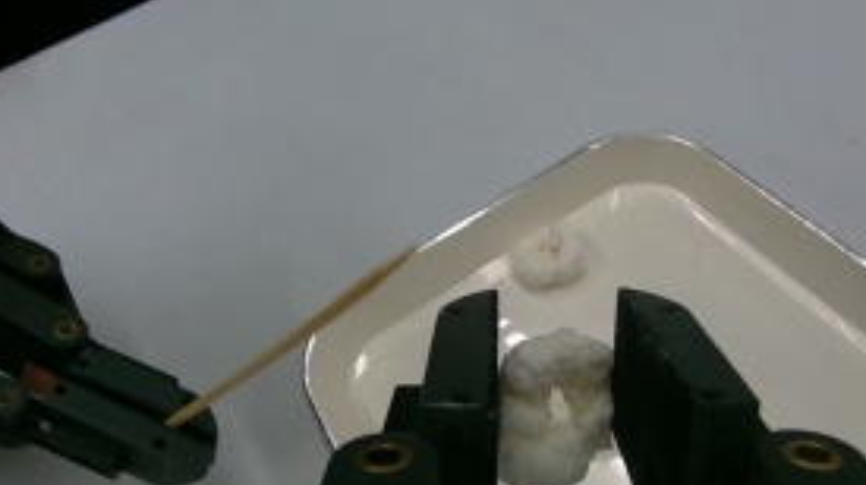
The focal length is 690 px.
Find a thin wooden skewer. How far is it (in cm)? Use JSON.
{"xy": [370, 281], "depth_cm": 22.1}
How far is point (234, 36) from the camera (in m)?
0.387
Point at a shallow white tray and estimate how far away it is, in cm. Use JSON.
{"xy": [864, 373], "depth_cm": 18.6}
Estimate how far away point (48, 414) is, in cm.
16.4
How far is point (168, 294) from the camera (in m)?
0.271
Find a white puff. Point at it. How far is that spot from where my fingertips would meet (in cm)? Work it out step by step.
Where the fingertips would meet: at (553, 341), depth ≈ 11.2 cm
White puff: at (543, 256), depth ≈ 22.4 cm
Forward = object depth − fingertip depth = 22.4 − 11.2 = 11.2 cm
Right of the fingertips ≈ 0.5 cm
Down from the fingertips ≈ -2.1 cm
Total distance = √(forward² + right² + down²) = √(11.2² + 0.5² + (-2.1)²) = 11.4 cm
